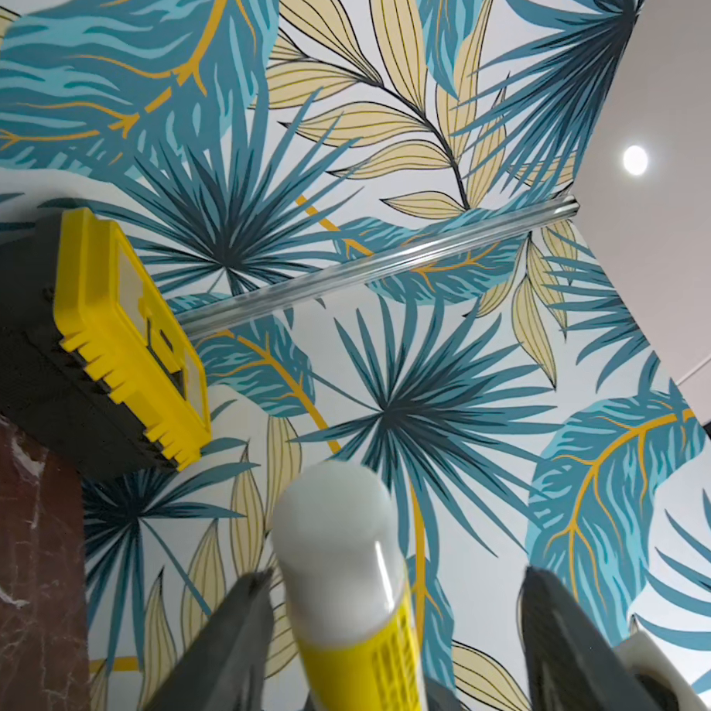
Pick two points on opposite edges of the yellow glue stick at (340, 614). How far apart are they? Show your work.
Real span ≈ 2.2 cm
Edge pixels: (290, 623), (410, 603)
Apparent span = sqrt((410 - 290)^2 + (623 - 603)^2) = 122 px
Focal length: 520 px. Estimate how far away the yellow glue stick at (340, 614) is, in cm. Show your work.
Depth = focal length * real span / apparent span = 520 * 2.2 / 122 = 9.4 cm
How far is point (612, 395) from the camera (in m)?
0.877
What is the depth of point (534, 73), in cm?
76.5
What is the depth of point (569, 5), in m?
0.690
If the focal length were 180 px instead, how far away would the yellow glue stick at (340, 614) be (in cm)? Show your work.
Depth = focal length * real span / apparent span = 180 * 2.2 / 122 = 3.2 cm
